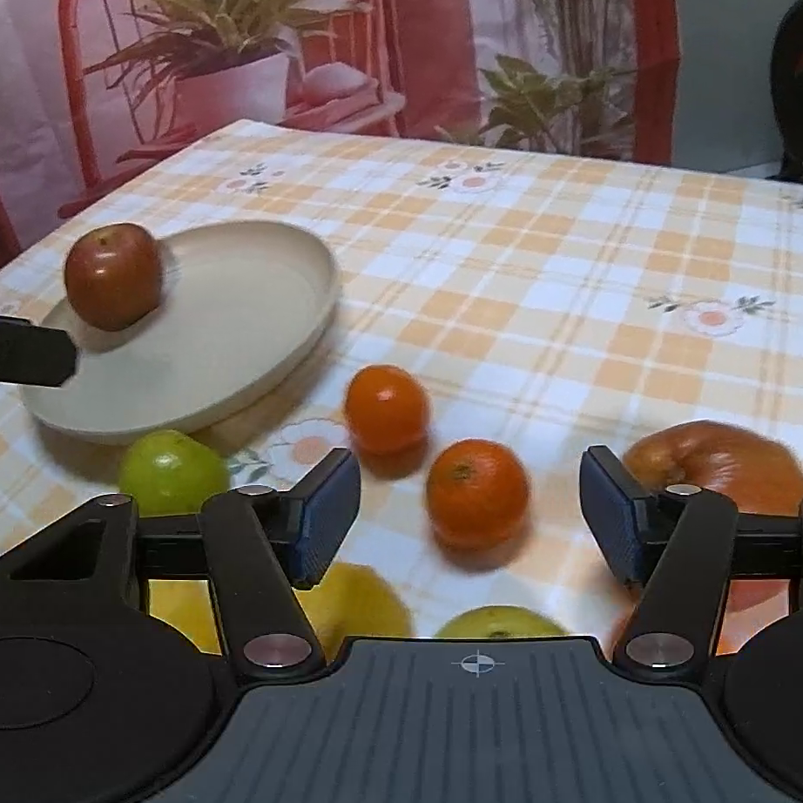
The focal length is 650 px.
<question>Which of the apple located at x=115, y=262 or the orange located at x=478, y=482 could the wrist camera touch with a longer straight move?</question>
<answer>the apple</answer>
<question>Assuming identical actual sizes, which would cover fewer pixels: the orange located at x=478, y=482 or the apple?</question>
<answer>the apple</answer>
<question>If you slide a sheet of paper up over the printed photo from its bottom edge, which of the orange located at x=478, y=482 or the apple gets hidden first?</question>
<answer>the orange</answer>
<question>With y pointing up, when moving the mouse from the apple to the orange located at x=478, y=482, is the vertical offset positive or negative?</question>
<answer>negative</answer>
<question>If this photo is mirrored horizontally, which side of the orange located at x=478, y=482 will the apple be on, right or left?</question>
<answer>right</answer>
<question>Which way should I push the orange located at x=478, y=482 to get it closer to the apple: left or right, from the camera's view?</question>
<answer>left</answer>
